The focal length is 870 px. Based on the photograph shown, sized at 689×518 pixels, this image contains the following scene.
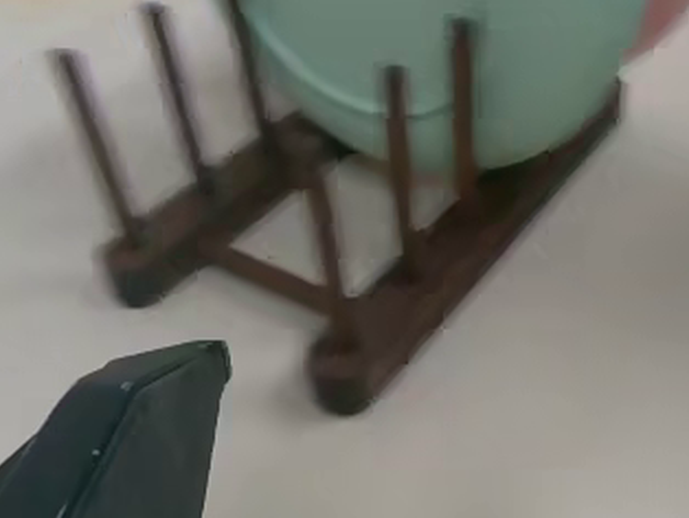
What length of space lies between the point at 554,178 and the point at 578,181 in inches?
0.86

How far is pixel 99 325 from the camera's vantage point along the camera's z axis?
1.064ft

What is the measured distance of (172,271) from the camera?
32.7 cm

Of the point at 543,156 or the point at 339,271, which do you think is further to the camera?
the point at 543,156

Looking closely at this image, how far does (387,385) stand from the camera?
28.2 cm

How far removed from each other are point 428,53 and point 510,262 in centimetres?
8.4

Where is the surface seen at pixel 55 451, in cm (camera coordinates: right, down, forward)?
(-2.3, 1.6, 7.3)

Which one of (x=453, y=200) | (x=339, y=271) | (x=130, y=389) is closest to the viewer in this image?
(x=130, y=389)

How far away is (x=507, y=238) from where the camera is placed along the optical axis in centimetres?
31.9

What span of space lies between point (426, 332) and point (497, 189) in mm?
72

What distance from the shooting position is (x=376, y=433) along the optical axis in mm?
270

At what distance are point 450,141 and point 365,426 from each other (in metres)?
0.10

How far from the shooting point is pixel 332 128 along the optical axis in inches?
13.66

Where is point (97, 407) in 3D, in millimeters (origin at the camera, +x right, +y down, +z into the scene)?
(-21, 13, 78)

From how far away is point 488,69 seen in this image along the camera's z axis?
0.29 meters

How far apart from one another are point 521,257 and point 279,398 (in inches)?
4.19

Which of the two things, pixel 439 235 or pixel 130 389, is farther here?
pixel 439 235

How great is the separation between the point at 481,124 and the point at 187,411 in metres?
0.23

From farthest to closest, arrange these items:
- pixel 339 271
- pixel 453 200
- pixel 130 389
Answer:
pixel 453 200
pixel 339 271
pixel 130 389

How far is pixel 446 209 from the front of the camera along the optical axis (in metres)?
0.32

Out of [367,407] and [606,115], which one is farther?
[606,115]

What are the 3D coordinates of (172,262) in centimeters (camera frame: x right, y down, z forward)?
(-6.2, 0.2, 32.5)

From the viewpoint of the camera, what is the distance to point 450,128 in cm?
30.1
